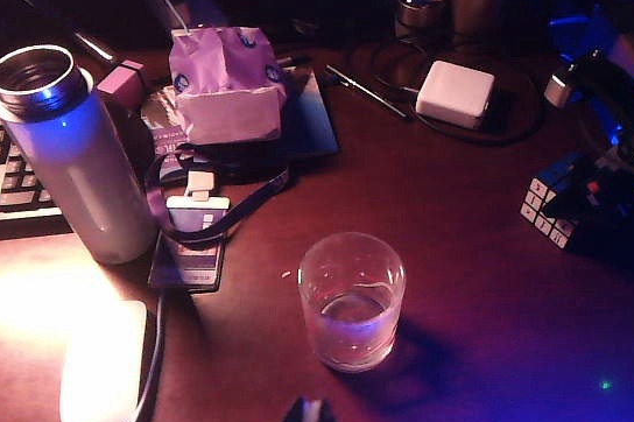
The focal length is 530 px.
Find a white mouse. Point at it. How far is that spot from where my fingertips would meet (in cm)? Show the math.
Where the fingertips would meet: pixel (310, 408), depth: about 9.5 cm
White mouse: pixel (99, 392), depth: about 40.7 cm
Ahead = object depth - fingertip depth = 40.7 - 9.5 = 31.2 cm
Right of the fingertips: about -19.1 cm
Down from the fingertips: about 11.2 cm
Distance = sqrt(ahead^2 + right^2 + down^2) = sqrt(31.2^2 + (-19.1)^2 + 11.2^2) = 38.3 cm
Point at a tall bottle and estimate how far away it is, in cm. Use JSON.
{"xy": [57, 121], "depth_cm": 36.3}
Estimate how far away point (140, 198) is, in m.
0.475
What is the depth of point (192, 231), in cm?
51.4
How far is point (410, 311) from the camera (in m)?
0.469
